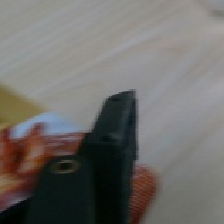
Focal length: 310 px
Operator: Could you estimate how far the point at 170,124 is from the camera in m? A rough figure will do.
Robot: 0.16 m
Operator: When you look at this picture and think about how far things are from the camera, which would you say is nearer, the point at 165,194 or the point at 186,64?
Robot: the point at 165,194
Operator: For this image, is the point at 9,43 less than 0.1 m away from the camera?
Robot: no
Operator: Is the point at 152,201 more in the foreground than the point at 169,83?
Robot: yes
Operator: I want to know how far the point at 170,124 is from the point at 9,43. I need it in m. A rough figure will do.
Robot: 0.11 m
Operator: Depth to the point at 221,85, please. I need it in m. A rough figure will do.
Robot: 0.17 m
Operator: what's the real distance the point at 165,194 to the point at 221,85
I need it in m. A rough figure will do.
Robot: 0.07 m
